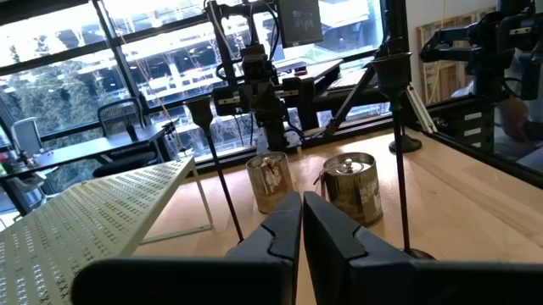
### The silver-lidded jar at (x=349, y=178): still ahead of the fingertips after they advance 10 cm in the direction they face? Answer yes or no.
Yes.

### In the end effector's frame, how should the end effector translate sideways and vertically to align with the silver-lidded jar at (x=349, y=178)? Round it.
Right: 9 cm, down: 10 cm.

